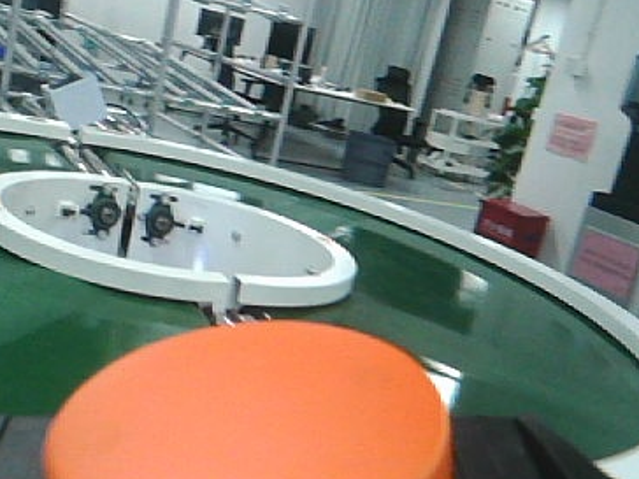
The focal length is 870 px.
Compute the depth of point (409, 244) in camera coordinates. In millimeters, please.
It's about 1893 mm away.

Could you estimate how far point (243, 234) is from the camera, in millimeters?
I'd say 1651 mm.

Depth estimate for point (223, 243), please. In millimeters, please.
The depth is 1661 mm.

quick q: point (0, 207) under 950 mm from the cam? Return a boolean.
false

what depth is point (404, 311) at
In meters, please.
I'd estimate 1.39 m.

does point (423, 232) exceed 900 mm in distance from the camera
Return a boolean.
true

